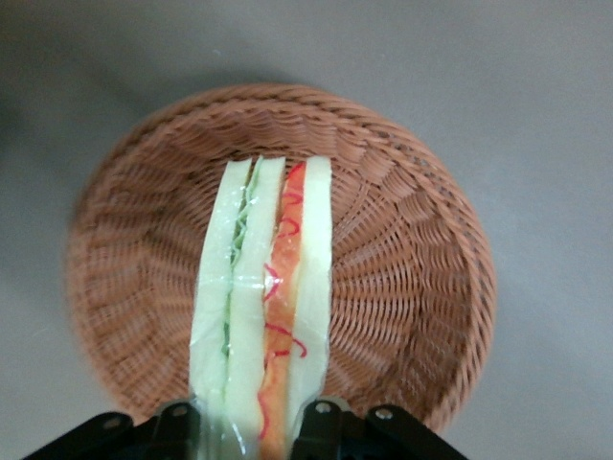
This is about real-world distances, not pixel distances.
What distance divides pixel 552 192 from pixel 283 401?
25.6 centimetres

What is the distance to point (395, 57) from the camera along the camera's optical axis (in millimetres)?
256

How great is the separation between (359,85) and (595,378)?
0.300 m

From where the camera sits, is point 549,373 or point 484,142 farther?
point 549,373

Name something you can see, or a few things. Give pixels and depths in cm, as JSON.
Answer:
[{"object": "basket", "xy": [402, 249], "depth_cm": 27.4}, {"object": "sandwich", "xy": [261, 307], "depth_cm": 12.2}]

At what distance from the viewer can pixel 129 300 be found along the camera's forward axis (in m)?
0.290

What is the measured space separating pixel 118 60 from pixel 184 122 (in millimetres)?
100

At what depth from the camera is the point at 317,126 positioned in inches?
8.90

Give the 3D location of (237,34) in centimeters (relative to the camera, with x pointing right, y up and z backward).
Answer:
(-5.1, 14.1, -26.0)

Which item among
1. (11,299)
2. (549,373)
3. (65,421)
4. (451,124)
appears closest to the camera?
(451,124)

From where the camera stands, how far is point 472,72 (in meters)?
0.254

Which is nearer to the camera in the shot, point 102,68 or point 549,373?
point 102,68

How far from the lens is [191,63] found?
0.267 meters

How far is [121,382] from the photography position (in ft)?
0.935

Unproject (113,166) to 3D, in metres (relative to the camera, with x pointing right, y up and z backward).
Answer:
(-0.124, 0.043, -0.234)

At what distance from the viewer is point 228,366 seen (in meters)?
0.117

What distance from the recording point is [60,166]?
11.55 inches

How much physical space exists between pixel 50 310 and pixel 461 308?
34.0 centimetres
